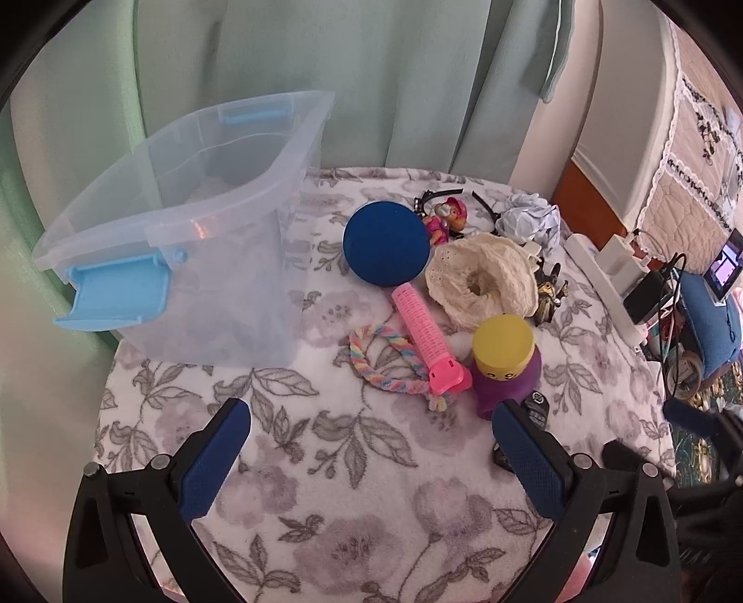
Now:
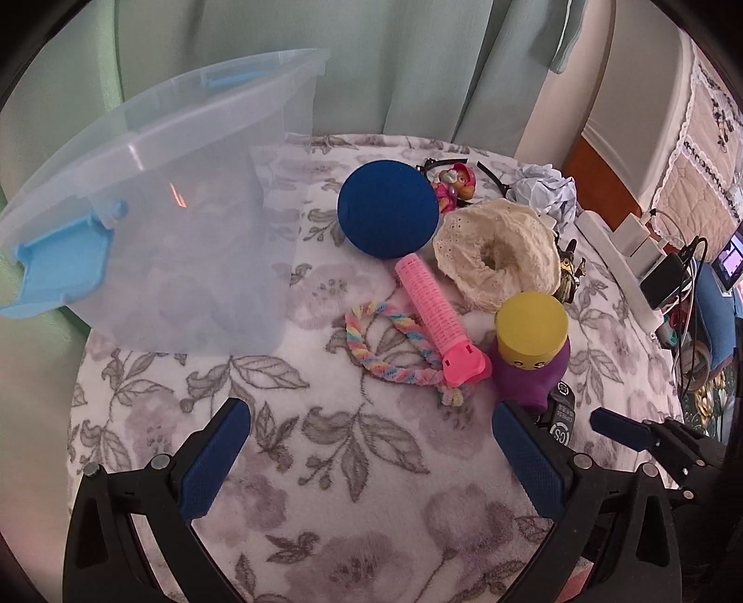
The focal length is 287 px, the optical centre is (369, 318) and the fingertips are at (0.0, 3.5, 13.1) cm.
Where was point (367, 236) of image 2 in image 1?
[368, 268]
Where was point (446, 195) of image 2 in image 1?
[439, 228]
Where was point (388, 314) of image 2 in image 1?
[385, 335]
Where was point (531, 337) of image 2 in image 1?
[501, 353]
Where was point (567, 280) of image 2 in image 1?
[546, 302]
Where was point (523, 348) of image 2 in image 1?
[494, 362]
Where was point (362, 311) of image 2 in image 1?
[363, 332]
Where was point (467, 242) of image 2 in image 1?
[455, 272]
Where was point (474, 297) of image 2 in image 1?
[460, 319]
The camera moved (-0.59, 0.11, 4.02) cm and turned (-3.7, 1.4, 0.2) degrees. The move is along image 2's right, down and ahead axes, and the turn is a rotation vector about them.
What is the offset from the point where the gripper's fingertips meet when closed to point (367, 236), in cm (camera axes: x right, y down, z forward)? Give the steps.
Match in image 1: (368, 268)
Lens distortion: too large to triangulate
Depth by eye ~ 21.1 cm
Right of the camera ~ -0.2 cm
Down from the camera ~ -6.3 cm
Offset = (right, down, depth) - fingertips = (-0.2, -6.3, 21.1) - (0.0, 3.5, 13.1) = (-0.2, -9.8, 8.0) cm
Between the fingers? no
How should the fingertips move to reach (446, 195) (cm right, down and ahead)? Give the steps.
Match in image 1: (439, 228)
Lens distortion: too large to triangulate
Depth by eye ~ 26.8 cm
Right of the camera ~ 7.8 cm
Down from the camera ~ -12.7 cm
Offset = (right, down, depth) - fingertips = (7.8, -12.7, 26.8) - (0.0, 3.5, 13.1) = (7.8, -16.2, 13.7) cm
Between the fingers? no
